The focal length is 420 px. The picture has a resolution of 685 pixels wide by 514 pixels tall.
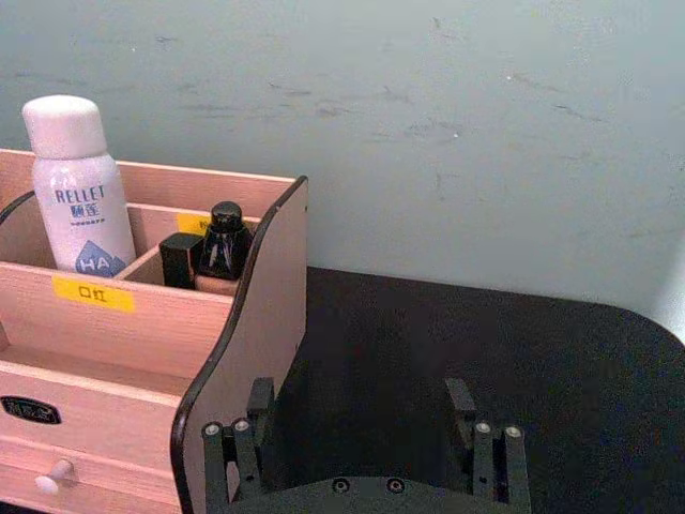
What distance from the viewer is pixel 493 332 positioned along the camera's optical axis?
37.9 cm

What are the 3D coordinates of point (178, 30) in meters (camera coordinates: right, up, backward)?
(-0.150, 0.211, -0.389)

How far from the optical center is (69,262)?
24.4 centimetres

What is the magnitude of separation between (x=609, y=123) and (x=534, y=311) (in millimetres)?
181

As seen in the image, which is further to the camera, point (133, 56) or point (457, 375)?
point (133, 56)

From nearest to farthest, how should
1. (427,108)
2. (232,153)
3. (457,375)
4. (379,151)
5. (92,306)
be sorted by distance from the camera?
1. (92,306)
2. (457,375)
3. (427,108)
4. (379,151)
5. (232,153)

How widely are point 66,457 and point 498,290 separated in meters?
0.385

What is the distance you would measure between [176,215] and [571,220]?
0.355 m

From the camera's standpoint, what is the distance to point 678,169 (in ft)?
1.210

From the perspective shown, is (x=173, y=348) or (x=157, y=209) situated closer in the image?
(x=173, y=348)

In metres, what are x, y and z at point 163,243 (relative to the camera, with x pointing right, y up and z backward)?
(-0.099, 0.008, -0.235)

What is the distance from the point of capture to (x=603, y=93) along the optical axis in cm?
35.2

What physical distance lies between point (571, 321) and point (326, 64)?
33.2cm

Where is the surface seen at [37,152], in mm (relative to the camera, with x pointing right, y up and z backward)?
(-160, 55, -221)

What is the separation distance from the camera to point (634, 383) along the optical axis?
33.3 centimetres

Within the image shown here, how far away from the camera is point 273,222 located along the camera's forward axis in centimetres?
24.1

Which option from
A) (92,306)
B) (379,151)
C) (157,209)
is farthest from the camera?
(379,151)

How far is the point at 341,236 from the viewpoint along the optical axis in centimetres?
45.6

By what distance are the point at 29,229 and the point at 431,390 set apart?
296mm

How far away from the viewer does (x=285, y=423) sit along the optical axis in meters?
0.280

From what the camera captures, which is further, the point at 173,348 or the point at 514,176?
the point at 514,176

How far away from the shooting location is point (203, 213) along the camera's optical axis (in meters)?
0.268

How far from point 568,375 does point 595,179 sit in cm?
18.0
